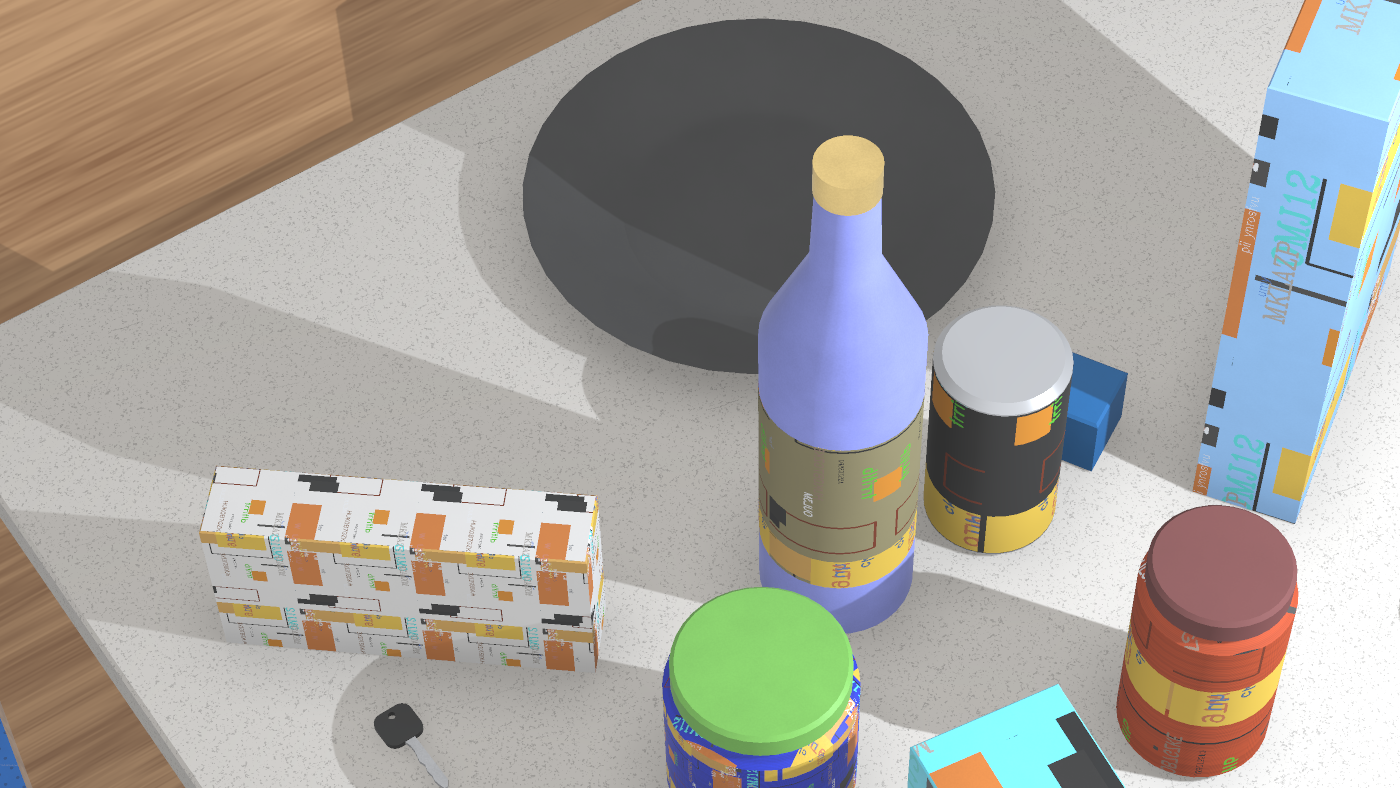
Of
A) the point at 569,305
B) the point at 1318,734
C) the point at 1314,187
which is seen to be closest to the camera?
the point at 1314,187

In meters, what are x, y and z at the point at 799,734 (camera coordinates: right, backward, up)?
(0.044, -1.354, -0.150)

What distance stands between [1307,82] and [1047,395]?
205mm

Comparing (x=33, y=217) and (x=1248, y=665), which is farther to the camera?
(x=33, y=217)

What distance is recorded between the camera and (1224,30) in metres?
1.745

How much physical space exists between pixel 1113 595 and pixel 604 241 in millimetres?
339

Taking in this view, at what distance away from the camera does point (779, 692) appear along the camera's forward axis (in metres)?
1.365

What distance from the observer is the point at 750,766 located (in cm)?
136.4

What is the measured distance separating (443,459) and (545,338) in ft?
0.304

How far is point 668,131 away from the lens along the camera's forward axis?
169.9 cm

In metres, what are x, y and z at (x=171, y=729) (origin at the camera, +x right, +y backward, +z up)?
(-0.253, -1.475, -0.161)

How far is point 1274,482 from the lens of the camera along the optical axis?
151.7 centimetres

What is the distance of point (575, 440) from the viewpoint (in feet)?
5.172

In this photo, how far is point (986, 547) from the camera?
151.9 centimetres

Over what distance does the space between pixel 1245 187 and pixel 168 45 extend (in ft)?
1.908

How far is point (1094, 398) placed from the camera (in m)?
1.538

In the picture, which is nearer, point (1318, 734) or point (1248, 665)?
point (1248, 665)
